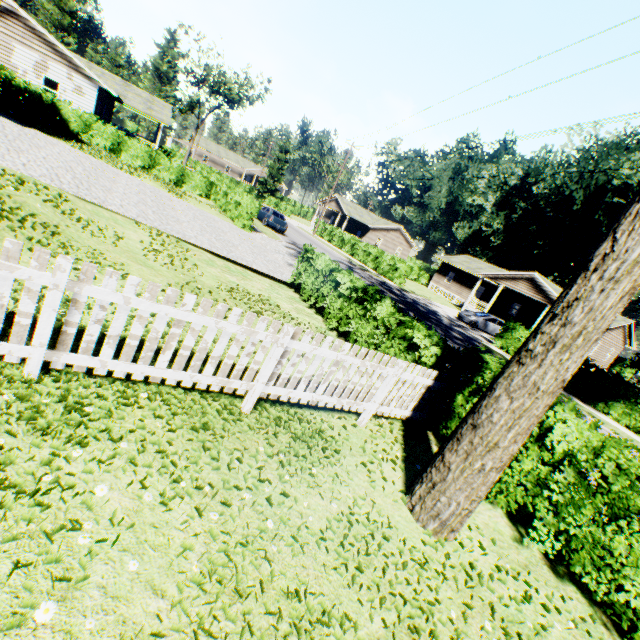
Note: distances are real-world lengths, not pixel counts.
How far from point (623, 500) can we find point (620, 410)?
1742cm

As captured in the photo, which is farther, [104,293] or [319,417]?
[319,417]

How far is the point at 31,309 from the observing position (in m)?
3.02

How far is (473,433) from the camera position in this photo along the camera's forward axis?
4148 millimetres

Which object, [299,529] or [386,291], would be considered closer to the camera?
[299,529]

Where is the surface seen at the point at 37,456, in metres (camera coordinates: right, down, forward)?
(-2.36, 1.14, 2.67)

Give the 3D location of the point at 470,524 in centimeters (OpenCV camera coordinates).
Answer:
(234, 318, 497)

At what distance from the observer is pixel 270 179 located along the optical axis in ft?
200

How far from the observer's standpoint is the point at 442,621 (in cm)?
331

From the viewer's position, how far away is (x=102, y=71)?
33.7 metres

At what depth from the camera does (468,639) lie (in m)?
3.31

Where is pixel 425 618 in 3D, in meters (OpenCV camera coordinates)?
(1.08, 3.06, 3.28)

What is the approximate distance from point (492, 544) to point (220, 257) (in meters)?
11.2

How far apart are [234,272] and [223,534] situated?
30.4ft

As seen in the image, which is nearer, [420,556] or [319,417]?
[420,556]

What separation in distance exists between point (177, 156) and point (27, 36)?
1650 inches

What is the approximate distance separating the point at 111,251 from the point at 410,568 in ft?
26.0

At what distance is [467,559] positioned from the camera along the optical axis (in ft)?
14.1

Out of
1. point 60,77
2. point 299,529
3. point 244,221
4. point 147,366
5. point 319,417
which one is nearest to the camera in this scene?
point 299,529

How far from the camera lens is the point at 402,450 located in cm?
600

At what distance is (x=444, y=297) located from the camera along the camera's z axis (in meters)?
44.7

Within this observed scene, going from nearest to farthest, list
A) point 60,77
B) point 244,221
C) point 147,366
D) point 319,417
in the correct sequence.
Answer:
point 147,366
point 319,417
point 244,221
point 60,77

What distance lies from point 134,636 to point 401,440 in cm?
509
